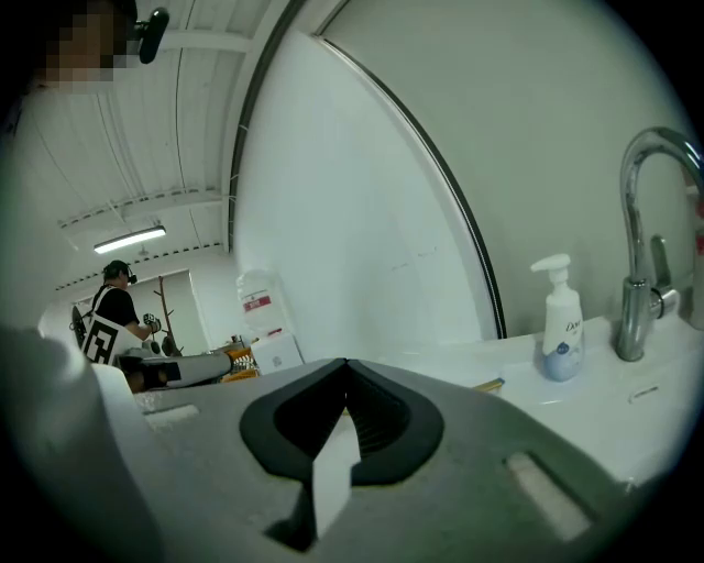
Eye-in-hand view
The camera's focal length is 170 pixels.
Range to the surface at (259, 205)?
approximately 43.0 inches
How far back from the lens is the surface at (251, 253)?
approximately 62.9 inches
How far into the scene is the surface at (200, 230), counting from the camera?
approximately 93.0 inches
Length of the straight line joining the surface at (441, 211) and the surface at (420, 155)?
approximately 6.7 inches
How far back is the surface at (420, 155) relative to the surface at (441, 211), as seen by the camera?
approximately 1.8 inches
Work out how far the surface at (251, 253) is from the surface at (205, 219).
approximately 66.3 inches
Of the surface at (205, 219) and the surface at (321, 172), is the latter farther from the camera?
no
